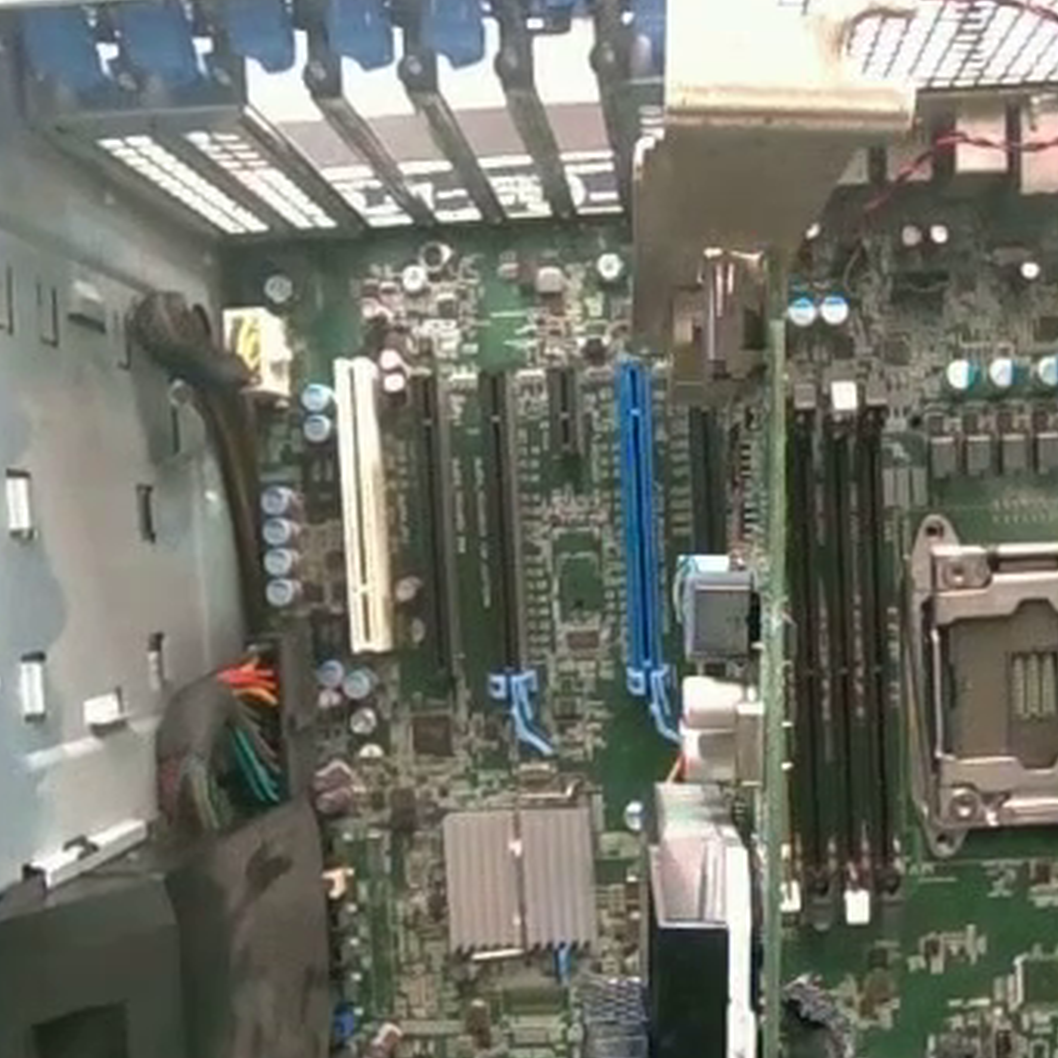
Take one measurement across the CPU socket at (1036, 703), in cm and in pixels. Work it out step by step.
Physical size ≈ 8.4 cm
Endpoints: (1032, 544), (1040, 823)
Apparent size = √((1040 - 1032)² + (823 - 544)²) = 279 px
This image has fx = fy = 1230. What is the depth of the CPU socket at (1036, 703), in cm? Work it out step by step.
Depth = focal length × physical size / apparent size = 1230 × 8.4 / 279 = 37.0 cm
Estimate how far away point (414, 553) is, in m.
0.369
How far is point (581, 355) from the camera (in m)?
0.365
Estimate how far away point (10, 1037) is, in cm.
23.4
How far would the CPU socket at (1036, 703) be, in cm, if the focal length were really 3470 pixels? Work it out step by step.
Depth = focal length × physical size / apparent size = 3470 × 8.4 / 279 = 104.5 cm
